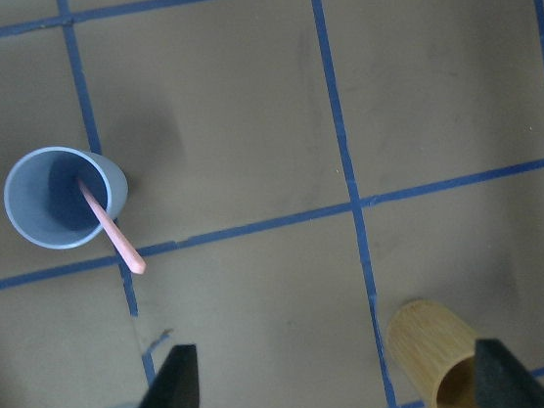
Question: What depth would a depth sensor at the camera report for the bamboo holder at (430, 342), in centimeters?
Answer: 40.4 cm

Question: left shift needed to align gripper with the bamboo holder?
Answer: Nope

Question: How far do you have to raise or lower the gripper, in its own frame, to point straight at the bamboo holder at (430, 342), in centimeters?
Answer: Down by 10.3 cm

